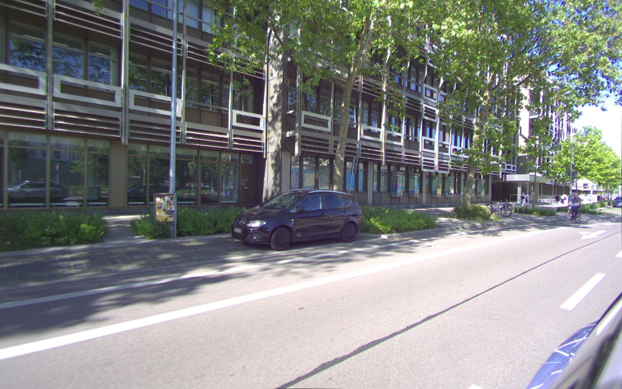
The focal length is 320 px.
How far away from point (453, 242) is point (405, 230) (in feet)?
8.57

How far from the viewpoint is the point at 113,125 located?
1442 centimetres

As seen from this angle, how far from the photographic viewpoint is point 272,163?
18099mm

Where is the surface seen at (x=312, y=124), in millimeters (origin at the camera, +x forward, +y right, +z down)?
(17487, 294, -3485)

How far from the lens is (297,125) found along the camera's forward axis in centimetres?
1681

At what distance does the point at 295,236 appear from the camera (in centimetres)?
879

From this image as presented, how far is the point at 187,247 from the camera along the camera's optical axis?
8.29 m

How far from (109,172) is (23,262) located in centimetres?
912

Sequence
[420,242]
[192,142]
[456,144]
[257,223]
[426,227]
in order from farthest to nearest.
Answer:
[456,144] → [192,142] → [426,227] → [420,242] → [257,223]

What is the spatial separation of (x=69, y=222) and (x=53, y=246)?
0.79 metres

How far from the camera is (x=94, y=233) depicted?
810 cm

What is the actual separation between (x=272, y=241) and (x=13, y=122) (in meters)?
11.6

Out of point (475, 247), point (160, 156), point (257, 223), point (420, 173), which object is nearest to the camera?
point (257, 223)

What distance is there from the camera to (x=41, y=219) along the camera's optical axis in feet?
24.6

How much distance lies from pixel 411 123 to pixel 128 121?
2117cm

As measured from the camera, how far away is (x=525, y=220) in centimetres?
1910

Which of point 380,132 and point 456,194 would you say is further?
point 456,194

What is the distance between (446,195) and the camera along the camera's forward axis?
98.2 feet

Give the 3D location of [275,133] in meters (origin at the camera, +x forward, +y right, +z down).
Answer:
(17.81, -1.75, -3.08)

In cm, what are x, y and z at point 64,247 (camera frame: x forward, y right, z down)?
(729, -549, 125)

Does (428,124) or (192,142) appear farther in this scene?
(428,124)

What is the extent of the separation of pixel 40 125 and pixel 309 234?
11.0 metres

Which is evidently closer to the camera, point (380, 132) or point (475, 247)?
point (475, 247)
